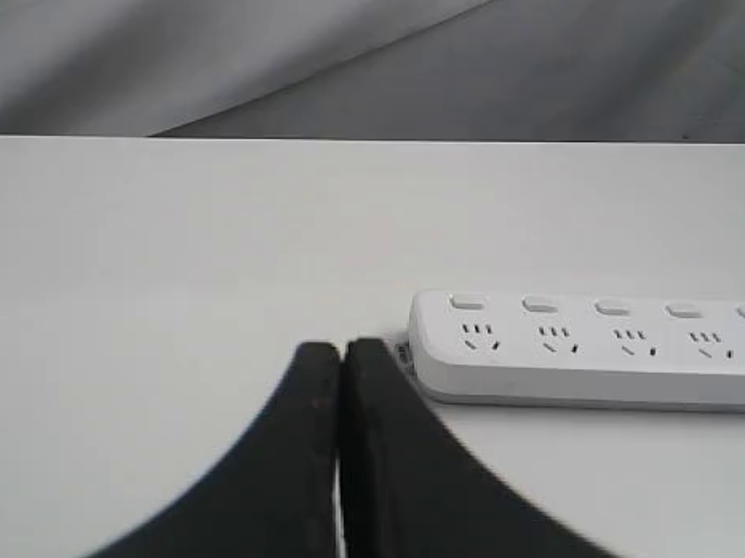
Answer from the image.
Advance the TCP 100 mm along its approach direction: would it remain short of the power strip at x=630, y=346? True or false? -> true
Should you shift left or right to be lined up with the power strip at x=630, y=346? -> right
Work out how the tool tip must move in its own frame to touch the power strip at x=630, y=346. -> right: 146 mm, then down: 129 mm, then forward: 251 mm
